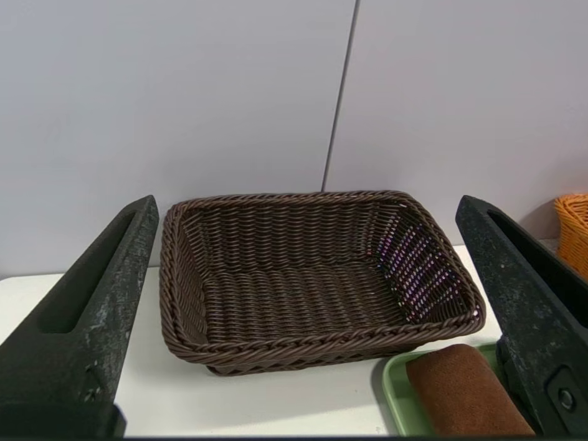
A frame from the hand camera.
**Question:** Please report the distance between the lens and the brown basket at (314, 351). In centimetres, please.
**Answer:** 33.4 centimetres from the camera.

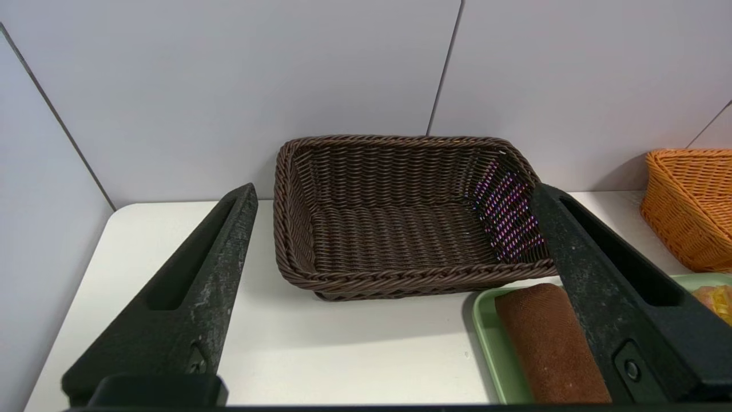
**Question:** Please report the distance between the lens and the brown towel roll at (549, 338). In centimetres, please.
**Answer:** 34.8 centimetres from the camera.

